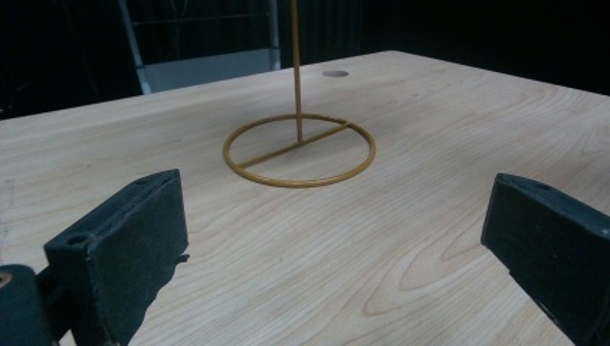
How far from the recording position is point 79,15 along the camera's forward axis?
1.268 metres

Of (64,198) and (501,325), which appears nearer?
(501,325)

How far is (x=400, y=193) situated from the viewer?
0.857ft

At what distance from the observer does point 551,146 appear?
1.079ft

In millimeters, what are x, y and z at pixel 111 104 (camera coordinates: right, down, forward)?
(-288, -103, 462)

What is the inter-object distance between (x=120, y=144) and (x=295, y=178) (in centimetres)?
21.1

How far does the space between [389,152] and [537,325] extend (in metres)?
0.194

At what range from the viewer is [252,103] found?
456mm

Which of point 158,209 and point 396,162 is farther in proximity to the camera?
point 396,162

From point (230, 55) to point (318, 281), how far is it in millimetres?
1784

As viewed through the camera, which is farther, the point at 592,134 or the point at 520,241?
the point at 592,134

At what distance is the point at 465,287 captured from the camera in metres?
0.182

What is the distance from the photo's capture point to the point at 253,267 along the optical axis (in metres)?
0.197

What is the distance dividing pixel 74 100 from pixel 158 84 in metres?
0.382

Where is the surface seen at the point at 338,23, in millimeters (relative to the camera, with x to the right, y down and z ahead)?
(270, -1196, 2492)

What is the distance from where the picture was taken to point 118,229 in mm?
61

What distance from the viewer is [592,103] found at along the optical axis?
44.0 cm

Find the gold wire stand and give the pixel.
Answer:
[299, 147]
